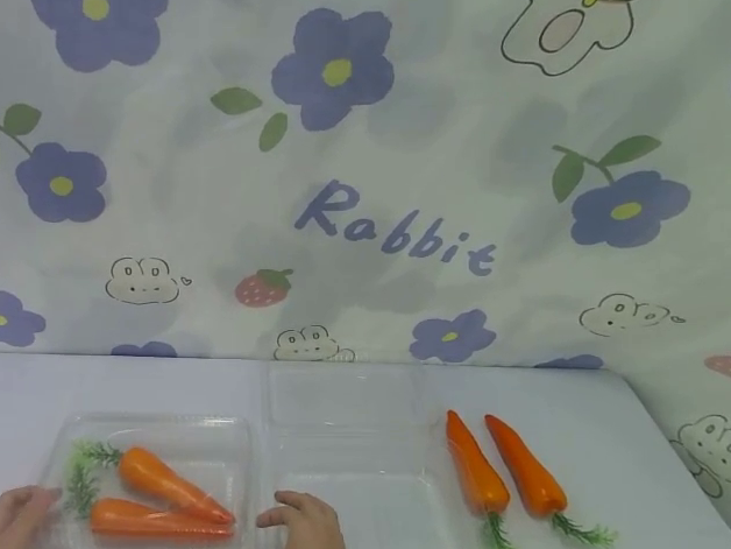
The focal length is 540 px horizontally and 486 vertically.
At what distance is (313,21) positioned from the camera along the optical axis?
1.598ft

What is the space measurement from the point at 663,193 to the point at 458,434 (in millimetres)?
379

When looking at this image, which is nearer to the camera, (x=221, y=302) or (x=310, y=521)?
(x=310, y=521)

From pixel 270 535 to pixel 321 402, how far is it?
239mm

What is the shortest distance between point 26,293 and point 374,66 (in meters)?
0.524

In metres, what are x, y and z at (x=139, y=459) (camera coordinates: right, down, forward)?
(-0.254, 0.232, 0.573)

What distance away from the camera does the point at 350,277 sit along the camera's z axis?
27.65 inches

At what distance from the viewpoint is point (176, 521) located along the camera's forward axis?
534 mm

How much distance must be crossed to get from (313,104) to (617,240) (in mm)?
396

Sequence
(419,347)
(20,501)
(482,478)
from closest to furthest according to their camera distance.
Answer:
(20,501)
(482,478)
(419,347)

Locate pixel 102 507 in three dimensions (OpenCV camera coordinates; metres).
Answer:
(-0.272, 0.271, 0.520)

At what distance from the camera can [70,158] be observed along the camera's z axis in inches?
20.67

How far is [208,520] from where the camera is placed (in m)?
0.544

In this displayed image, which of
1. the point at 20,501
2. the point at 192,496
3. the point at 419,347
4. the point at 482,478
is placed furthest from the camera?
the point at 419,347

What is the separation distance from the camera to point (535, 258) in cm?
70.9

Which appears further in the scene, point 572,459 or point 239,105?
point 572,459

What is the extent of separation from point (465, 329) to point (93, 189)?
0.522 m

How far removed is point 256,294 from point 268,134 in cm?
24.3

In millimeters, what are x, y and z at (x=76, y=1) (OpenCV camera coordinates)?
(-243, -258, 431)

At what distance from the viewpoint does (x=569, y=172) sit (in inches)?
24.34

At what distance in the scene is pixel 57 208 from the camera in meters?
0.563

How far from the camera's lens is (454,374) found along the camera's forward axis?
0.825 m
